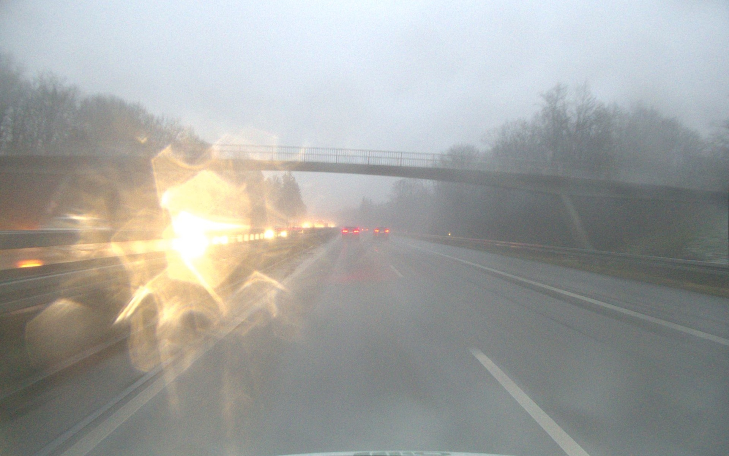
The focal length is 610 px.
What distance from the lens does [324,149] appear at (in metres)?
42.2

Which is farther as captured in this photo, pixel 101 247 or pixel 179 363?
pixel 101 247

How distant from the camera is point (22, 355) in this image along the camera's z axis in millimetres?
6229

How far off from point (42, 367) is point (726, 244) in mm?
42360

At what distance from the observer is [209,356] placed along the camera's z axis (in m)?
7.55

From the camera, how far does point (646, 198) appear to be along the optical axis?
144 ft

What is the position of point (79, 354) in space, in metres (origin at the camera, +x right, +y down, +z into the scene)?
(-3.11, 1.33, 6.55)

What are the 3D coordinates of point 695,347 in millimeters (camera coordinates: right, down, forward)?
(4357, 1572, 8226)

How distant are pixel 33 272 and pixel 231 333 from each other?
285 centimetres

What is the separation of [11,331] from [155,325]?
1.86 metres

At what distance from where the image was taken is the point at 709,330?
9680 mm

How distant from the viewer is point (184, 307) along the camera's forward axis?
10708mm

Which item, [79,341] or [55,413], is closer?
[55,413]

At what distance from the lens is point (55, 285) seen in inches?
298

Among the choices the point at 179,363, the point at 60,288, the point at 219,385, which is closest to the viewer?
the point at 219,385

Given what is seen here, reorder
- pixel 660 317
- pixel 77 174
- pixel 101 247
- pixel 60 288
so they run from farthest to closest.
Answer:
pixel 77 174, pixel 660 317, pixel 101 247, pixel 60 288

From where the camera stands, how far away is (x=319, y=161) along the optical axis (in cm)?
4219

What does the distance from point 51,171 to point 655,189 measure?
4174 centimetres

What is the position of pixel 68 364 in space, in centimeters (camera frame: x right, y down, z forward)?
(-310, 138, 630)

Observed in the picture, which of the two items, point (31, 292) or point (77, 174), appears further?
point (77, 174)

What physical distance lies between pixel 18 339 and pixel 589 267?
22.3m

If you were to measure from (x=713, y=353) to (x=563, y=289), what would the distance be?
27.8 feet

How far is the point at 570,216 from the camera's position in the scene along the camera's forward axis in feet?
144
